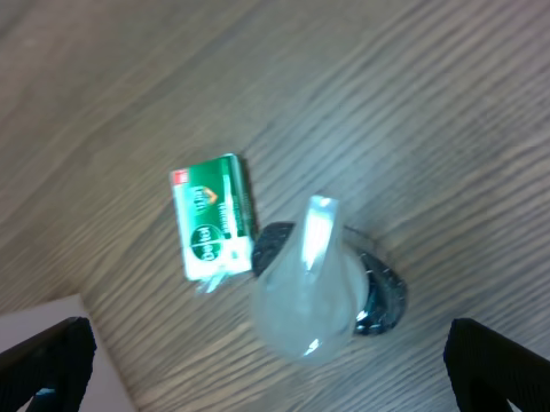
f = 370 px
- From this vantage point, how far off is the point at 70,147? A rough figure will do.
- 35 cm.
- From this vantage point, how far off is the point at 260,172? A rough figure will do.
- 30 cm.
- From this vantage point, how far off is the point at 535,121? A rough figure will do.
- 25 cm.
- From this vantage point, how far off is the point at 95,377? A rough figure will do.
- 30 cm.
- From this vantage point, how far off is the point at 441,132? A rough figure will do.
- 27 cm.
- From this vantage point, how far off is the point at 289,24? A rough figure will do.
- 30 cm.
